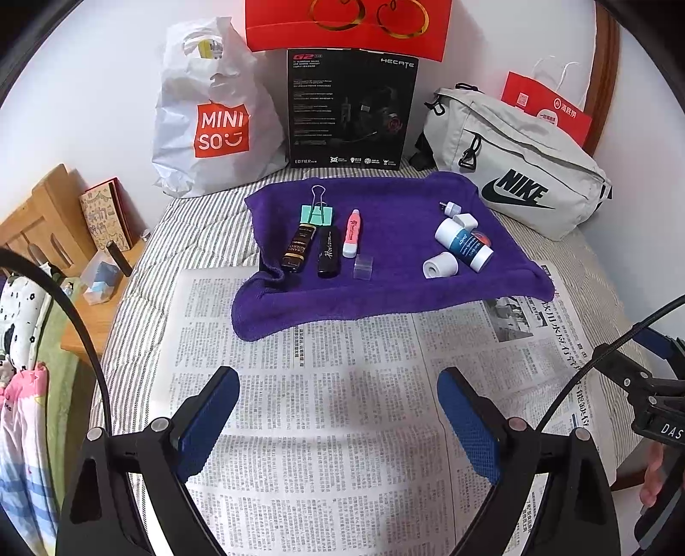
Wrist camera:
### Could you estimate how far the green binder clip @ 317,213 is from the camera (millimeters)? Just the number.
334

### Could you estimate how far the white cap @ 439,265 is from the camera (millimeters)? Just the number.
272

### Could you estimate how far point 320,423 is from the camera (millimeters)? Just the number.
200

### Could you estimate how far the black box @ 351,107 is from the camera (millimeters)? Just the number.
354

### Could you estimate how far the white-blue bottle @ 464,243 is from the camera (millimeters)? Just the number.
293

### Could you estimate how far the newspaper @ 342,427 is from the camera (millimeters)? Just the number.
198

